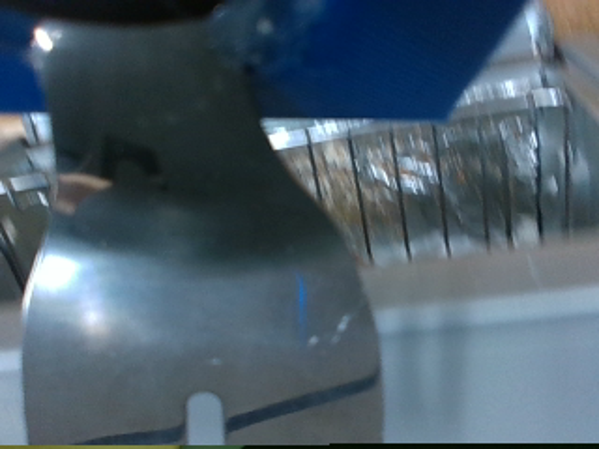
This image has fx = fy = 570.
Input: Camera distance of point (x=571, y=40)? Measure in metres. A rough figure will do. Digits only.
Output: 0.27
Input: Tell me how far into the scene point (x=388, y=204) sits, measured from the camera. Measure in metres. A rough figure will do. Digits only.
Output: 0.33
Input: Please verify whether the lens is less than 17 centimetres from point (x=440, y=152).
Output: No.
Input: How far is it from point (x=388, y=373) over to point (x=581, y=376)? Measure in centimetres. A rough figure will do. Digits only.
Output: 5
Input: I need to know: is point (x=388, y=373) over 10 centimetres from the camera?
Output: Yes.
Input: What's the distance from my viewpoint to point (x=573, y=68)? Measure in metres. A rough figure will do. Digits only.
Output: 0.25
